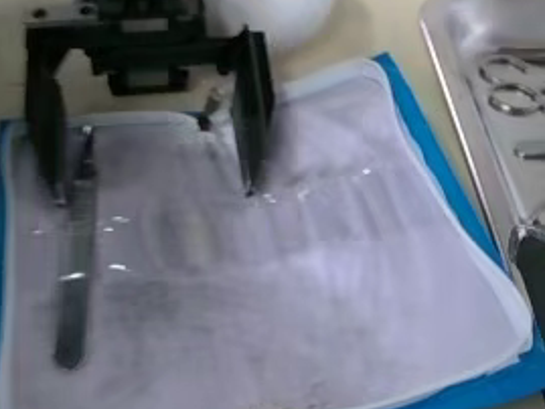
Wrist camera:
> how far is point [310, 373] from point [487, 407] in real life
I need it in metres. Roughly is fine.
It's about 0.06 metres.
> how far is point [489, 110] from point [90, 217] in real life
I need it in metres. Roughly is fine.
It's about 0.20 metres.
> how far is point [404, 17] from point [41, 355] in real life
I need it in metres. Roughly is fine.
It's about 0.27 metres.
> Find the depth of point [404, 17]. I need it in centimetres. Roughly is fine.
43 centimetres.
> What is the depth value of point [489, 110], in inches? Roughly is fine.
I'd estimate 16 inches.
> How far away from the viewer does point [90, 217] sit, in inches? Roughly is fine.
12 inches, roughly.
